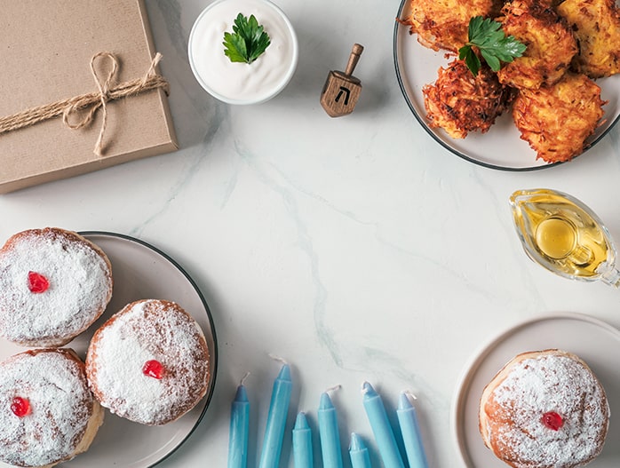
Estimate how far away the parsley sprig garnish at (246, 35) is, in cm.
56.5
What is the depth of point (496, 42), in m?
0.54
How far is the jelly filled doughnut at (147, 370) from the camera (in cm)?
56.8
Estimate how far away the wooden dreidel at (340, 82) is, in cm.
59.8
